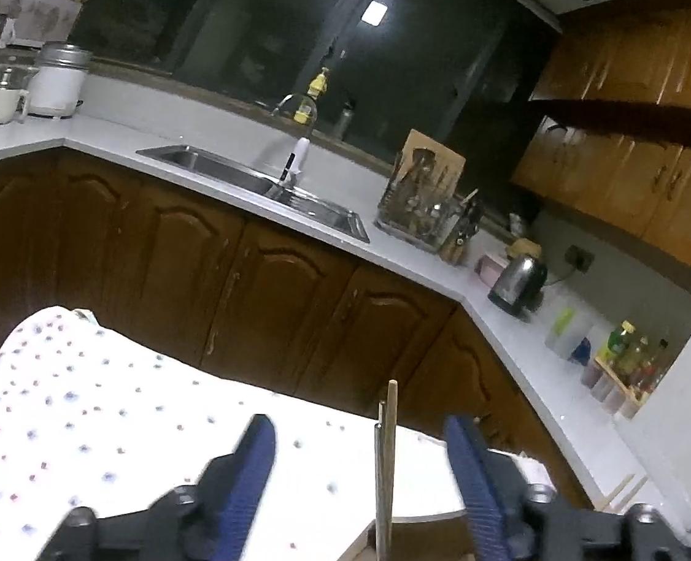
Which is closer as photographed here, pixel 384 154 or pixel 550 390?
pixel 550 390

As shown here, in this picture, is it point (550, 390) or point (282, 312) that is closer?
point (550, 390)

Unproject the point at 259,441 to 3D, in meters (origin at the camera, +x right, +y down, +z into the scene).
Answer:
(-0.025, 0.045, 0.099)

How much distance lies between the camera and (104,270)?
1.054 m

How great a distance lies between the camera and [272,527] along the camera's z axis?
0.264 m

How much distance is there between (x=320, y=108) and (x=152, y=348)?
1239 millimetres

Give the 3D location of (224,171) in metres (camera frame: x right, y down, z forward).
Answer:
(-0.463, -0.429, 1.374)

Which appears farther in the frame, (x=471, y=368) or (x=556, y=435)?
(x=471, y=368)

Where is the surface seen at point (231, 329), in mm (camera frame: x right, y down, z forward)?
(-368, 153, 1179)

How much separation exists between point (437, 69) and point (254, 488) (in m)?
1.937

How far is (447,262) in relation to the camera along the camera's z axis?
1611 millimetres

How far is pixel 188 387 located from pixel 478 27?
202.3 centimetres

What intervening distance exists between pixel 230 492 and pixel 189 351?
123.4 centimetres

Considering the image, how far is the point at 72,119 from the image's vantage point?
1.155 metres

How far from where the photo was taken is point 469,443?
3.66 inches

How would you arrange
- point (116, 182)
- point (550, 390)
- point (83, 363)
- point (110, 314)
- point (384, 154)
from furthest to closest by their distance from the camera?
1. point (384, 154)
2. point (110, 314)
3. point (116, 182)
4. point (550, 390)
5. point (83, 363)

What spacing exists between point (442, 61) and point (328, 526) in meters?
1.916

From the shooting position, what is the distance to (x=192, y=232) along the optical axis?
1.054 m

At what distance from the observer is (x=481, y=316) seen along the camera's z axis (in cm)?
108.9

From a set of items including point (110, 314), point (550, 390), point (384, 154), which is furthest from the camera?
point (384, 154)

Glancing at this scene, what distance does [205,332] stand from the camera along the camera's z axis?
117.1 cm

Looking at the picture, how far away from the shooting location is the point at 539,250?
1.626m

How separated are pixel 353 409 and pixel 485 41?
1.867 metres
